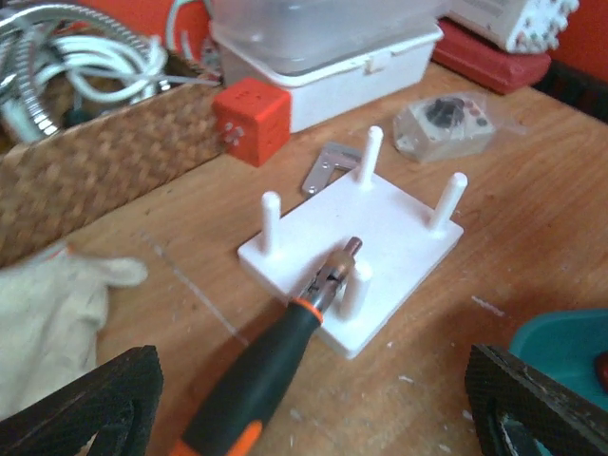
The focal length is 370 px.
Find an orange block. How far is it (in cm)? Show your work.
Pixel: (252, 111)
Opposite edges: (236, 157), (265, 82)
Apparent span = √((265 - 236)² + (157 - 82)²) = 80 px
Real span ≈ 8.0 cm
Depth = focal length × real span / apparent span = 370 × 8.0 / 80 = 37.0 cm
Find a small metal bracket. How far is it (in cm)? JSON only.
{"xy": [336, 156], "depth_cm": 38.4}
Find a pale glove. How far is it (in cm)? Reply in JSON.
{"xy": [53, 298], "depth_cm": 23.6}
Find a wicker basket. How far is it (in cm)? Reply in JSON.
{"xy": [62, 180], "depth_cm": 27.0}
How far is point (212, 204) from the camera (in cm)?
34.3
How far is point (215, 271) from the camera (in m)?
0.296
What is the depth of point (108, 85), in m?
0.318
